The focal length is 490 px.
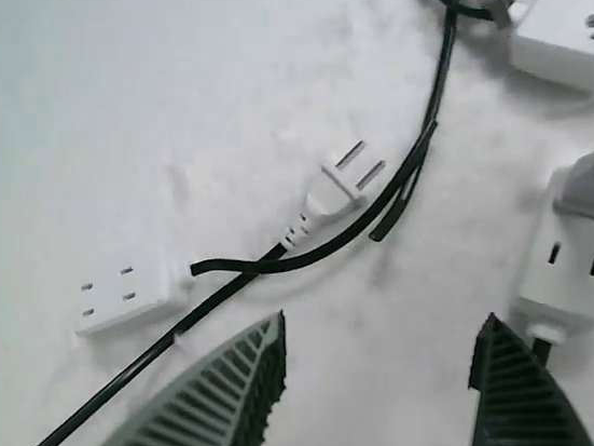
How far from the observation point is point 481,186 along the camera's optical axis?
7.14 inches

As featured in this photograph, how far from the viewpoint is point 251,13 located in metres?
0.252

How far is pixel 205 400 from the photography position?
0.305ft

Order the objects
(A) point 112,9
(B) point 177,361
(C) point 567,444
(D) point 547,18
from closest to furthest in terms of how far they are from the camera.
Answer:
(C) point 567,444 → (D) point 547,18 → (B) point 177,361 → (A) point 112,9

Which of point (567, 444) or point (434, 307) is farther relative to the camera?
point (434, 307)

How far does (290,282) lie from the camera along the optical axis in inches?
7.91

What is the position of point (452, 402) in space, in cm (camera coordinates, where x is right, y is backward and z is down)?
(5.3, -16.5, 6.1)

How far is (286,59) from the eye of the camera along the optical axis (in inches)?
9.23

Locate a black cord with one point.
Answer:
(130,376)

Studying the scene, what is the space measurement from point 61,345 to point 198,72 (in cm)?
15.0

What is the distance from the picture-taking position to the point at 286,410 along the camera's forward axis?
18.6 cm

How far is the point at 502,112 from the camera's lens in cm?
18.6

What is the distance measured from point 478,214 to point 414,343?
53 mm

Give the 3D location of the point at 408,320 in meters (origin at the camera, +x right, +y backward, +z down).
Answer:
(0.041, -0.178, 0.036)

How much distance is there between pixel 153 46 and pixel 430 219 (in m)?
0.183

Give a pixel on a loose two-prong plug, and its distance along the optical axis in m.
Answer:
(334, 186), 0.197 m

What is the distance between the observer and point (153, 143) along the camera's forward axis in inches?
9.95

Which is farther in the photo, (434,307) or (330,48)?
(330,48)

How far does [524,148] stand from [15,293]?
0.253m
